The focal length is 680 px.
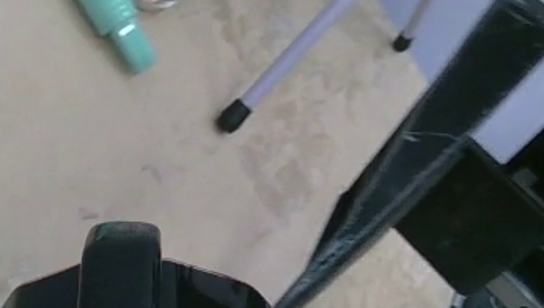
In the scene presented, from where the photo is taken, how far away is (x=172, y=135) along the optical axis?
0.510 meters

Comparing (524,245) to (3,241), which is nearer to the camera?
(524,245)

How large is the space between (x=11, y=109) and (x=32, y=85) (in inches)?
1.00

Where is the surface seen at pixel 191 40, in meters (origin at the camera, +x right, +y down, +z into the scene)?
(-0.069, -0.093, 0.565)

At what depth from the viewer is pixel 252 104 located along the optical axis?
1.805 feet

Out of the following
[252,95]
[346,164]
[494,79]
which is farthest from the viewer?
[346,164]

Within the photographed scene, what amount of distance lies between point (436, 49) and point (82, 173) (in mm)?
569

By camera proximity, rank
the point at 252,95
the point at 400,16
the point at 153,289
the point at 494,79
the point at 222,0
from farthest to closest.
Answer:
the point at 400,16 → the point at 222,0 → the point at 252,95 → the point at 494,79 → the point at 153,289

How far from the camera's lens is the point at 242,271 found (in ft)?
1.700

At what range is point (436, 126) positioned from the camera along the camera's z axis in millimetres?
217

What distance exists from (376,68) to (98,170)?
0.439 m

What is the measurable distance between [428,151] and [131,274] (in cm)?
12.0

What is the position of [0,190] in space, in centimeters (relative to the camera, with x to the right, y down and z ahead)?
(-16.1, 2.1, 38.1)

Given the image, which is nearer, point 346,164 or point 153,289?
point 153,289

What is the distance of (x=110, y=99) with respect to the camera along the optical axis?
475 mm

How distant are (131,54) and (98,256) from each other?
37.3 centimetres

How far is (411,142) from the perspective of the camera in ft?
0.715

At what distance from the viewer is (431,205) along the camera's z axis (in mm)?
256

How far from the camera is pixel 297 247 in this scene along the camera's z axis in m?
0.580

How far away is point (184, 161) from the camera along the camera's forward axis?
0.511m

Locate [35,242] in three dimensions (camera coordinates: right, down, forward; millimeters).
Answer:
(-142, 53, 386)

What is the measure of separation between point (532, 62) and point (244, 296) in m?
0.104

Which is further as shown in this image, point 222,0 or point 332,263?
point 222,0
